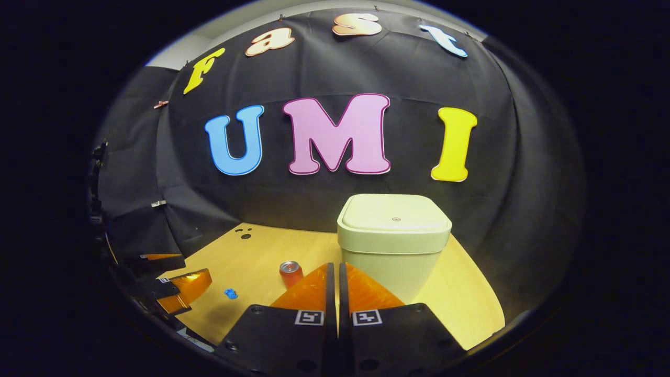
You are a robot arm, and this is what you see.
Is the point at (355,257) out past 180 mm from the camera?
Yes.
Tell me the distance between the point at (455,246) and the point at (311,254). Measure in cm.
Roughly 54.6 cm.
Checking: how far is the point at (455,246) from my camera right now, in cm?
48.1 cm, roughly.
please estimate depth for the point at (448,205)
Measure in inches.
Estimated at 21.5 in.
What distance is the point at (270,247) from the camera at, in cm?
Its depth is about 63.7 cm.
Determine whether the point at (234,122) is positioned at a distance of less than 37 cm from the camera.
No.
